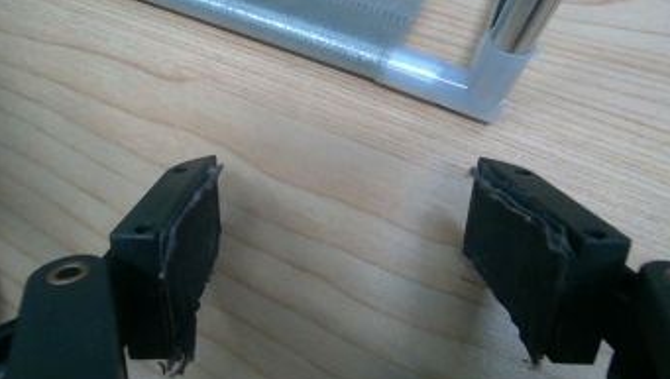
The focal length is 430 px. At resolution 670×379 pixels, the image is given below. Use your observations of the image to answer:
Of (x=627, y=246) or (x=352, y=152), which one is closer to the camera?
(x=627, y=246)

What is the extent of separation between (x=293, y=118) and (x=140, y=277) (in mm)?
73

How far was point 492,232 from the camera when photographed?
0.086 meters

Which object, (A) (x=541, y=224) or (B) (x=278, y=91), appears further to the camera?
(B) (x=278, y=91)

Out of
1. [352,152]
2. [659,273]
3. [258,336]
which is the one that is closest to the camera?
[659,273]

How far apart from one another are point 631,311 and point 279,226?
0.073 meters

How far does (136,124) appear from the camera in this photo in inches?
4.73

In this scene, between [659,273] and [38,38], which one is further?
[38,38]

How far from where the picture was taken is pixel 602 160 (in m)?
0.127

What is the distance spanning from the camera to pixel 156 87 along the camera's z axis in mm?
126

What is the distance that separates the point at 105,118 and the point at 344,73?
7.4cm

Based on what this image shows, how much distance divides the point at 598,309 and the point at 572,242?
1.1cm

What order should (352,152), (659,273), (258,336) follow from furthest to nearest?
(352,152)
(258,336)
(659,273)

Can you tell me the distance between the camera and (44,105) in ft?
0.397

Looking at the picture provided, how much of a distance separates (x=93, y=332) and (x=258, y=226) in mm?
61

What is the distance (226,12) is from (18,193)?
8.1cm

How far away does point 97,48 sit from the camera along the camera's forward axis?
0.431 feet

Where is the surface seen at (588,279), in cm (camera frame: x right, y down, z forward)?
(3.8, 1.3, 6.7)

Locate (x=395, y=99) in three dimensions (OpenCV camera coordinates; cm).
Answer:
(1.8, -2.8, 13.1)

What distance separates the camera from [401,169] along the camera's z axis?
0.121m

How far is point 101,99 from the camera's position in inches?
4.84

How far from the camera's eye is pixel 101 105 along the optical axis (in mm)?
122

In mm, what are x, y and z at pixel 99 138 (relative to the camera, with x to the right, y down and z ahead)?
(-68, -15, 117)
